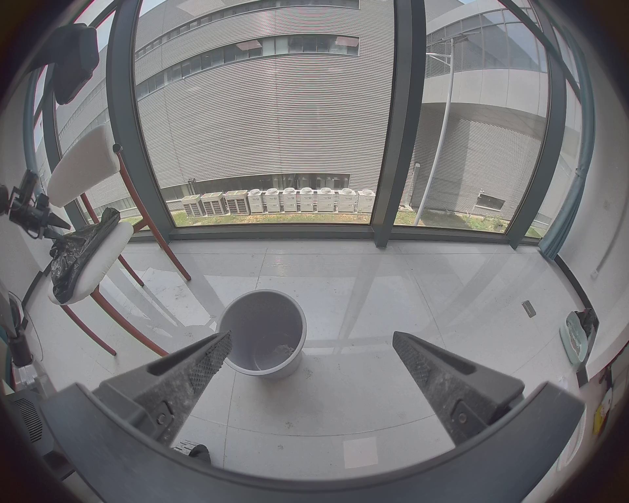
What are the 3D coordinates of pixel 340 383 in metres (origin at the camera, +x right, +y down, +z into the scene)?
(0.036, 0.173, 0.191)

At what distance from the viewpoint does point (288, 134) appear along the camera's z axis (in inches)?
11.77

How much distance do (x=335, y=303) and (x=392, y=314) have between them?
99mm

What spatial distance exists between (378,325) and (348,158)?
32.7cm

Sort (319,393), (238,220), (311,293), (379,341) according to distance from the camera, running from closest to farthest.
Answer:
(319,393)
(379,341)
(311,293)
(238,220)

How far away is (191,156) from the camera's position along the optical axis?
0.310 m

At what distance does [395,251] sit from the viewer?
1.251 ft

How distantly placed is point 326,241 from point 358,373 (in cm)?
27.9

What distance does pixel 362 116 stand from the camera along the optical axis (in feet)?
0.886

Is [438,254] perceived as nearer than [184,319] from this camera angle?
No

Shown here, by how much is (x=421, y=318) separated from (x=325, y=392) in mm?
199

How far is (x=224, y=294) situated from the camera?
0.291 metres

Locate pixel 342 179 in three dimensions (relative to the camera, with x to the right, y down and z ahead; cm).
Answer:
(6.6, -16.3, 36.0)

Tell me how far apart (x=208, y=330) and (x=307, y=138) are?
400 millimetres

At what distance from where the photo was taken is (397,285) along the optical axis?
30.9 centimetres

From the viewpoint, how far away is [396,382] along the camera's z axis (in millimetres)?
185

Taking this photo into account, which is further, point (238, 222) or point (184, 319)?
point (238, 222)

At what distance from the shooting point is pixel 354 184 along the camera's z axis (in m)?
0.366

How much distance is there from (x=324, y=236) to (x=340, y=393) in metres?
0.315

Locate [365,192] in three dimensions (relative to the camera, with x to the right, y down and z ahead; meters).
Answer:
(0.122, -0.142, 0.377)

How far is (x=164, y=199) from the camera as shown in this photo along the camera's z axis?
36.8 cm

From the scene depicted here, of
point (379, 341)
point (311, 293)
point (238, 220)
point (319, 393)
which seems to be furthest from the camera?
point (238, 220)

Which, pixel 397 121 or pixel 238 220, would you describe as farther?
pixel 238 220
